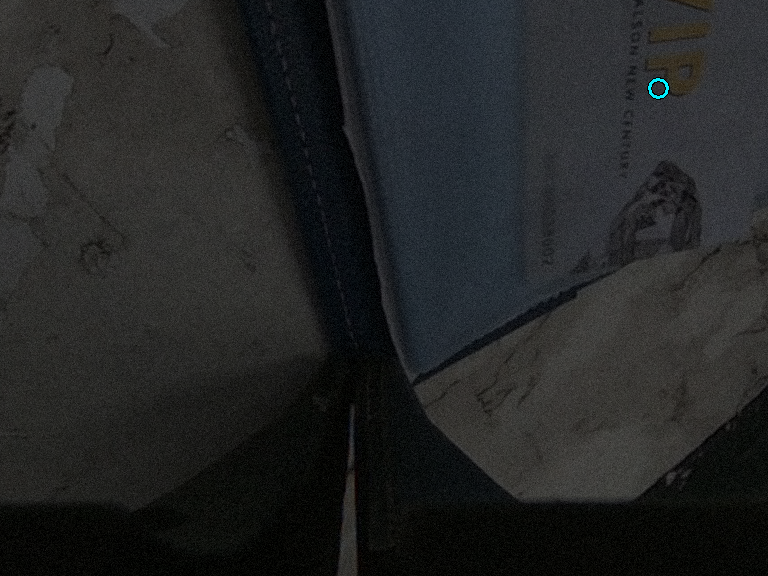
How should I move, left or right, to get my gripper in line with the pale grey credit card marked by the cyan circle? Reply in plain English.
Compared with the jaws, the pale grey credit card marked by the cyan circle is off to the right.
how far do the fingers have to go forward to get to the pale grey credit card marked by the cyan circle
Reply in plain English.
Moving straight along its axis, the tool tip reaches the level of the pale grey credit card marked by the cyan circle after 4.5cm.
